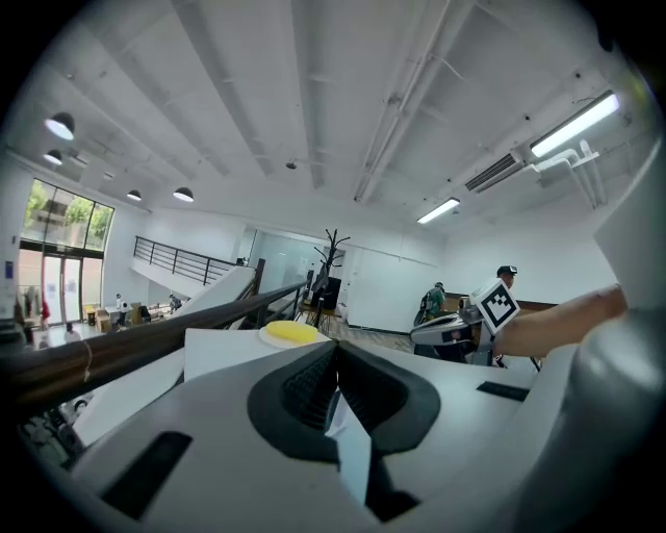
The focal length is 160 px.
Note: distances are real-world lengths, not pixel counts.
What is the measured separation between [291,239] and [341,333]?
3.58 m

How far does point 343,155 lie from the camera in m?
2.80

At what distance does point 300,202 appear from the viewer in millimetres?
4196

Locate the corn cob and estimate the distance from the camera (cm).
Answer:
(292,332), 44.6 cm

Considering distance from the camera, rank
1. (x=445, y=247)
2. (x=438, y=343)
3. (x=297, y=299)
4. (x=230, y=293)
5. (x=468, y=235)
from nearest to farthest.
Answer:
1. (x=438, y=343)
2. (x=297, y=299)
3. (x=230, y=293)
4. (x=468, y=235)
5. (x=445, y=247)

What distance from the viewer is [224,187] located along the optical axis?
13.216 ft

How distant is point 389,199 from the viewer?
12.502 feet

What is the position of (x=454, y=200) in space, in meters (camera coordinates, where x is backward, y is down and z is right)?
(-2.151, -1.089, 2.019)

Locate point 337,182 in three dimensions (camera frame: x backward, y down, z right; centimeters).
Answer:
(-380.6, -214.4, 10.3)

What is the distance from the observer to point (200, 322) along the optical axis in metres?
0.38

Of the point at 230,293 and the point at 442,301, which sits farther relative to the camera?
the point at 442,301

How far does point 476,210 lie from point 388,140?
8.149ft

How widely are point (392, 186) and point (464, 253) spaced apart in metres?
2.48

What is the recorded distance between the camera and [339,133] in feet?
7.42

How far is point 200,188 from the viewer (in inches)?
155.80

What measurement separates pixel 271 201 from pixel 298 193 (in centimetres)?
81.4

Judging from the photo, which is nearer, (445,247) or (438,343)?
(438,343)

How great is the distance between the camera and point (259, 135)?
2544mm
